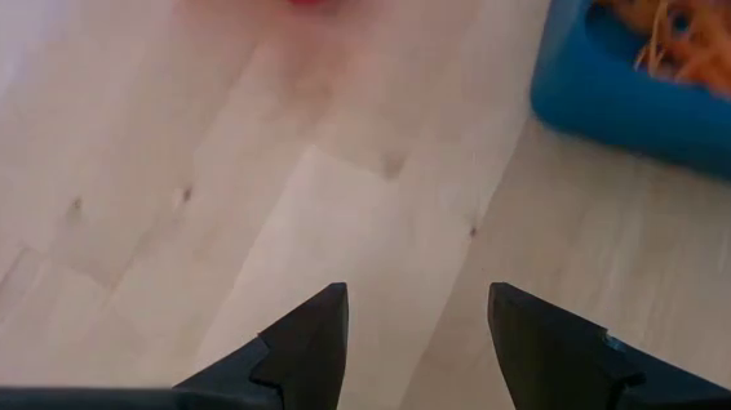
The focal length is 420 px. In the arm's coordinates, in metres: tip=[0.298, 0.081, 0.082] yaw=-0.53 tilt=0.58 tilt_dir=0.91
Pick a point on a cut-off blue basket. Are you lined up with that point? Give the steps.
Cut-off blue basket: pixel (709, 133)
Going straight down, the gripper lands at: (388, 319)
Gap right in the image ≈ 0.131 m
Gap up in the image ≈ 0.075 m
Image right, in the arm's axes = (cos(yaw), sin(yaw)) = (cos(-0.53), sin(-0.53)) = (0.863, -0.506)
Image up, in the arm's axes = (-sin(yaw), cos(yaw)) = (0.506, 0.863)
Move = gap right × image right + gap up × image up = 0.131 × (0.863, -0.506) + 0.075 × (0.506, 0.863) = (0.151, -0.002) m
New position = tip + move = (0.298, 0.081) + (0.151, -0.002) = (0.449, 0.079) m
Distance to move = √(0.151² + (-0.002)²) = 0.151 m
Lined up (within 0.02 m)? 0.151 ≥ 0.02, so no
